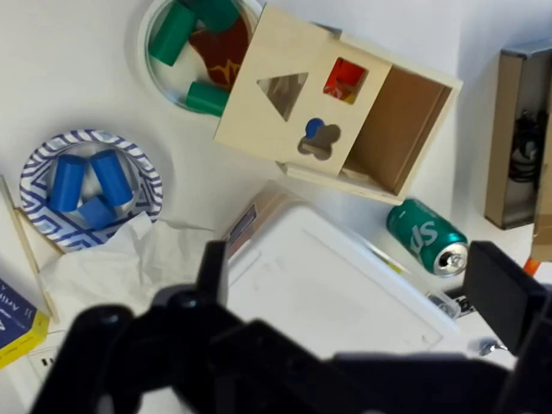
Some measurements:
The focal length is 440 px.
Point to a round dish.
Answer: <144, 55>
Where in the image do you see a white container, and how far from the camera (in inches)?
Answer: <319, 283>, 20.0 in
